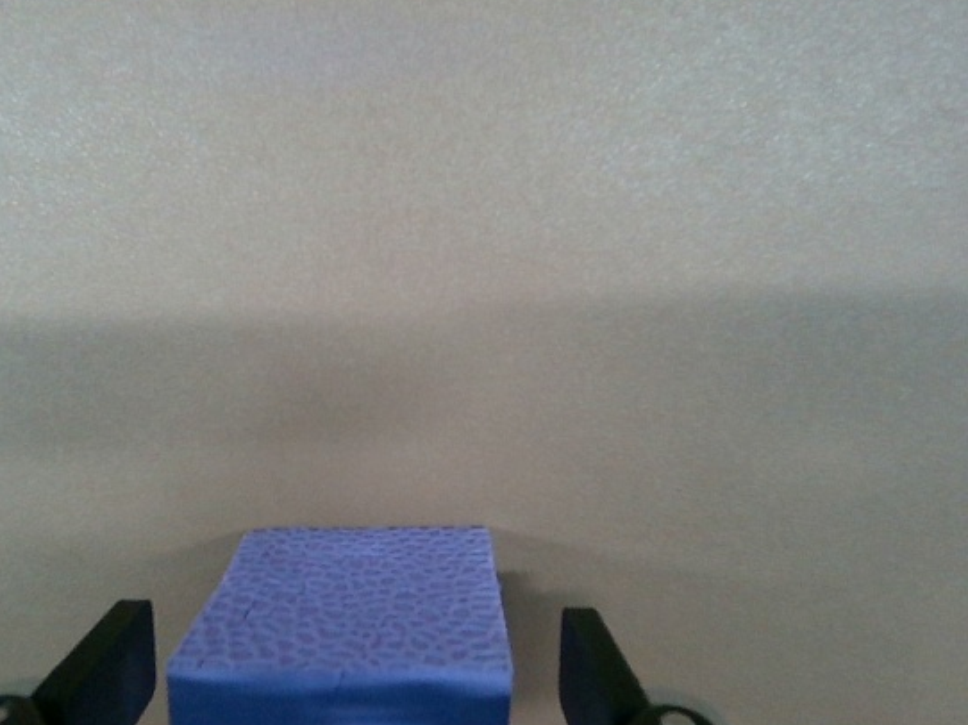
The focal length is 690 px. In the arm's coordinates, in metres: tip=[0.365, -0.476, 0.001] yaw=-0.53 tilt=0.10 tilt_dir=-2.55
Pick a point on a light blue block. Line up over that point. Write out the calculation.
Light blue block: pixel (338, 672)
Where the gripper would land: (361, 625)
Gap right in the picture ~ 0.003 m
Gap up in the picture ~ 0.025 m (measured in the arm's xy plane; from this camera angle, the point appears below the landing spot)
Picture right, in the arm's axes = (cos(yaw), sin(yaw)) = (cos(-0.53), sin(-0.53)) = (0.863, -0.506)
Picture up, in the arm's axes = (-sin(yaw), cos(yaw)) = (0.506, 0.863)
Move = gap right * picture right + gap up * picture up = 0.003 * (0.863, -0.506) + 0.025 * (0.506, 0.863) = (0.015, 0.020) m
Goal = tip + move = (0.365, -0.476) + (0.015, 0.020) = (0.380, -0.456) m
Distance to move = sqrt(0.015**2 + 0.020**2) = 0.025 m
Lined up to begin with (within 0.02 m)? 0.025 >= 0.02, so no
